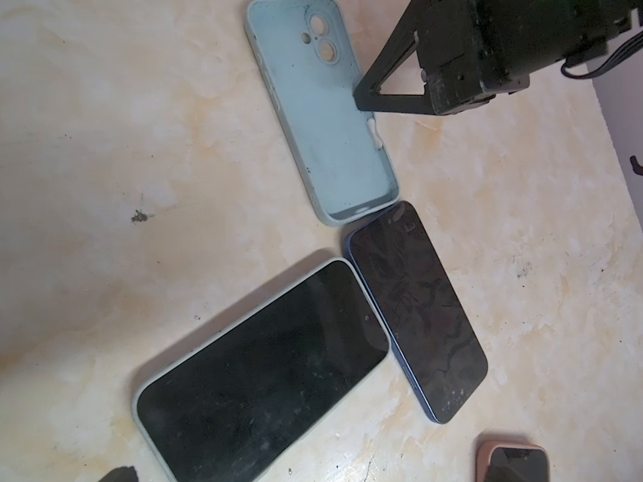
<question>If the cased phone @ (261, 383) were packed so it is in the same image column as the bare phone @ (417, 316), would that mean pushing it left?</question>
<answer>No.</answer>
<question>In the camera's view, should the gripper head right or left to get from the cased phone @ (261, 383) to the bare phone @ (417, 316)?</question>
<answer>Right.</answer>
